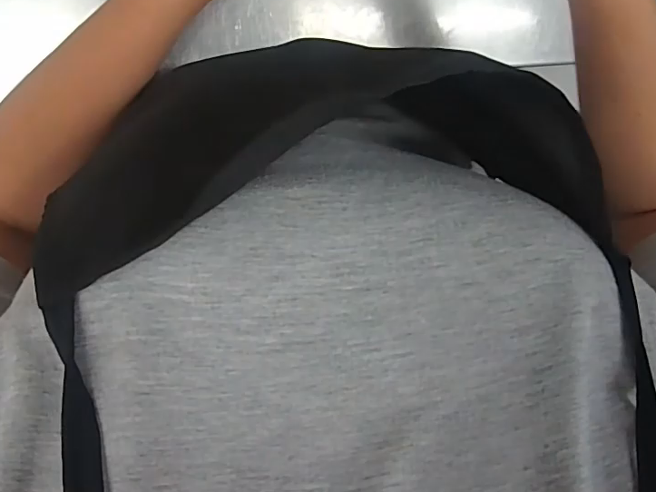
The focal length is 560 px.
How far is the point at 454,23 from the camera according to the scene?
39.9cm

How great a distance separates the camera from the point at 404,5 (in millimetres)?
392

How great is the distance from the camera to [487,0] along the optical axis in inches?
15.62

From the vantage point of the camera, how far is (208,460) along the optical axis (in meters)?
0.139

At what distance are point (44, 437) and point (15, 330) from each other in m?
0.033

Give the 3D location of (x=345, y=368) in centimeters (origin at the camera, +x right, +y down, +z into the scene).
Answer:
(0.6, 3.6, 16.0)

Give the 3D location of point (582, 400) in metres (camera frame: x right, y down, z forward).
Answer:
(0.079, 0.049, 0.156)

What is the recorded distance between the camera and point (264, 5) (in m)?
0.362

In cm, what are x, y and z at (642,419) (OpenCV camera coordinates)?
(10.4, 6.0, 15.7)

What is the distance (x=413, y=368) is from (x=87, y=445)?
0.308ft

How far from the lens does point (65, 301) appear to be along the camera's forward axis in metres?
0.144

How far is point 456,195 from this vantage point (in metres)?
0.190

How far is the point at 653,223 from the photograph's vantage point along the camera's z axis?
0.274 m

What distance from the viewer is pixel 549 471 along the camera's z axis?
0.485ft
